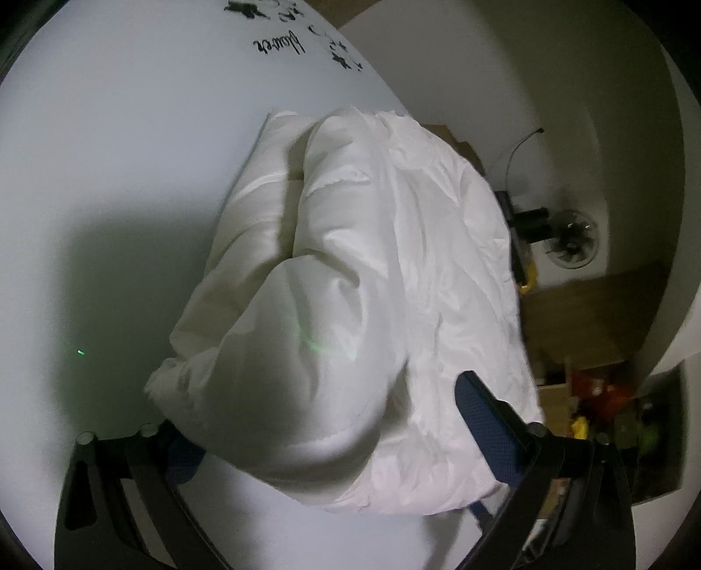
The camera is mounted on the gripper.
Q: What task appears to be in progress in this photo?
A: A gripper appears to be folding a white padded cloth item on a table.
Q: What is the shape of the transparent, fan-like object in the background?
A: The fan-like object has a round shape.
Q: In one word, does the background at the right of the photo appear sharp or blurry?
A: Blurry.
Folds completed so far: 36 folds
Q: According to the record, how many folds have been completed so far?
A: A total of 36 folds have been completed so far.
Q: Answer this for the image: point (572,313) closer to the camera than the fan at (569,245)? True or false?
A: false
